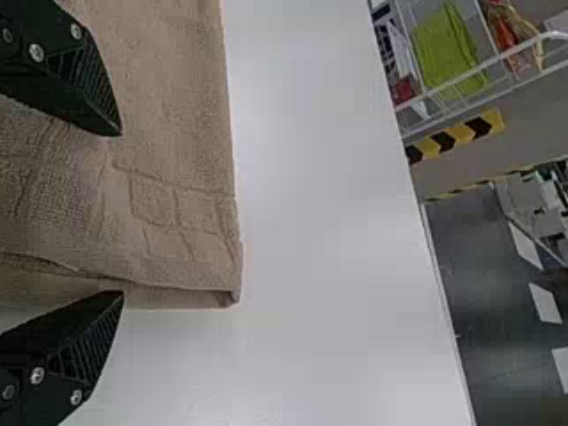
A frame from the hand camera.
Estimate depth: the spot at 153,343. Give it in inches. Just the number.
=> 8.5
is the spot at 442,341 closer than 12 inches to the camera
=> no
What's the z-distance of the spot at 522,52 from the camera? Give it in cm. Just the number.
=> 146.5
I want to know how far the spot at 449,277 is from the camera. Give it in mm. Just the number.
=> 3221
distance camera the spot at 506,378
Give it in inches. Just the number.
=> 138.7
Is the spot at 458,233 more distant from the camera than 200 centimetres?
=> yes
